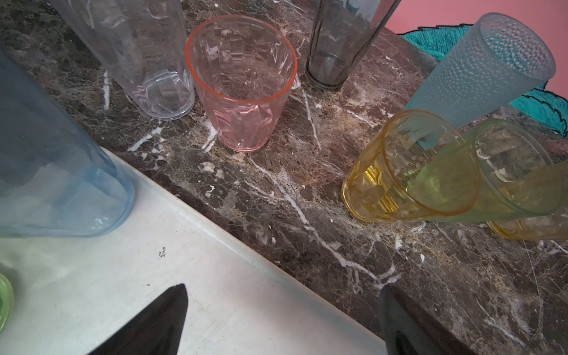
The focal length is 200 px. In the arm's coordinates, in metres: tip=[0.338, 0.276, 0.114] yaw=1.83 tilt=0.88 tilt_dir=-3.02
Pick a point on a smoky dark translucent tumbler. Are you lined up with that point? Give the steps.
Smoky dark translucent tumbler: pixel (350, 22)
Spot straight below the gripper: (262, 286)
Offset right in the image ~ 0.077 m
Offset up in the image ~ 0.230 m
Image right, in the arm's axes = (cos(yaw), sin(yaw)) = (cos(1.83), sin(1.83)) = (-0.256, 0.967)
Image up, in the arm's axes = (-sin(yaw), cos(yaw)) = (-0.967, -0.256)
Move = offset right * image right + offset up * image up = 0.077 * (-0.256, 0.967) + 0.230 * (-0.967, -0.256) = (-0.242, 0.016) m
Target = tip + move = (0.338, 0.276) + (-0.242, 0.016) = (0.096, 0.292) m
Distance to move = sqrt((-0.242)**2 + 0.016**2) = 0.243 m
Lined up (within 0.02 m)? 0.243 >= 0.02, so no
